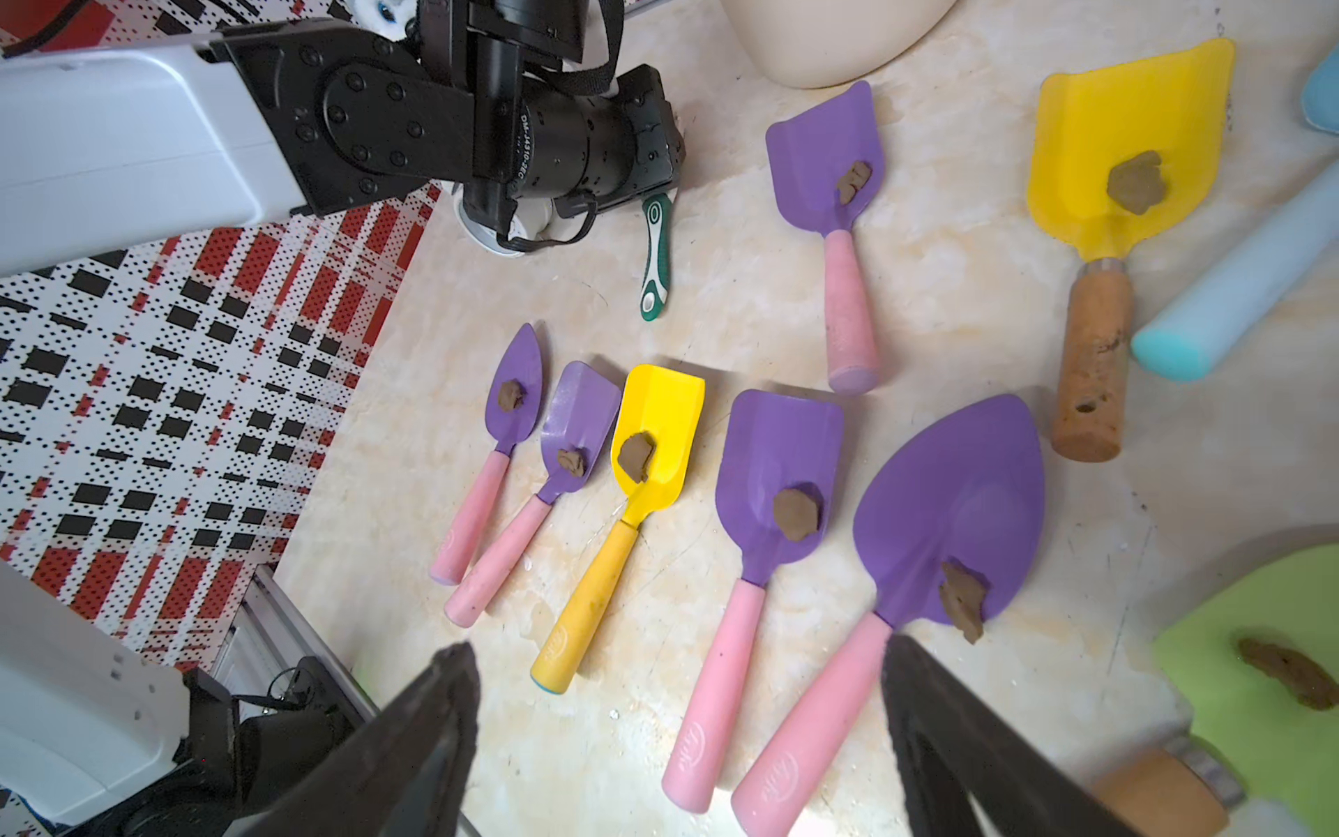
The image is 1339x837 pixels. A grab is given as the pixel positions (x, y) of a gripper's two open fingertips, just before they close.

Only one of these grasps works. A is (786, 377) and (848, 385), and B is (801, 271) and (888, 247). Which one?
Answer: B

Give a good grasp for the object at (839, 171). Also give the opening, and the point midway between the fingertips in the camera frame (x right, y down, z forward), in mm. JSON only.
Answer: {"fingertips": [[810, 256], [871, 234]], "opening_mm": 38, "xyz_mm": [106, -100, 301]}

